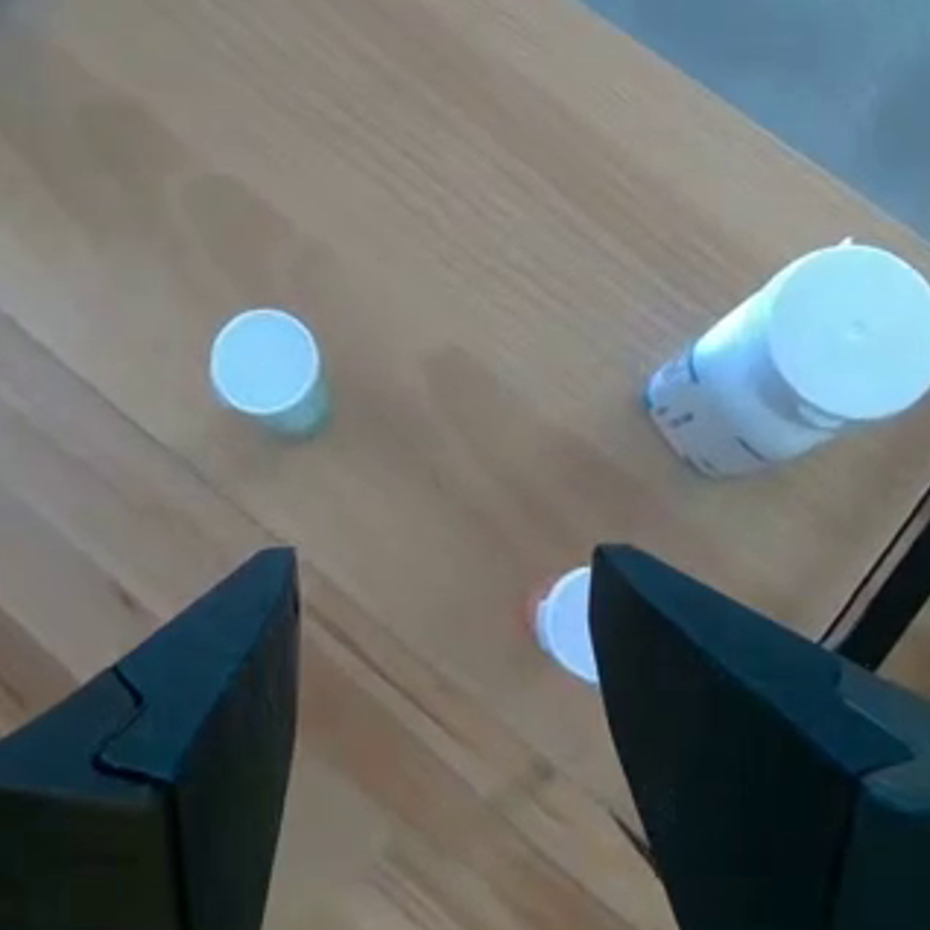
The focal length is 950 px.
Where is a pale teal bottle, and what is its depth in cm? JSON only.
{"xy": [261, 361], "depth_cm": 23.0}
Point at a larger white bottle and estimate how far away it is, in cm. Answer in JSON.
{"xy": [805, 349], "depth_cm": 20.4}
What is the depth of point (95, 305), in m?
0.30
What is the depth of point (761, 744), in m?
0.07
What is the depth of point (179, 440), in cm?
29.0
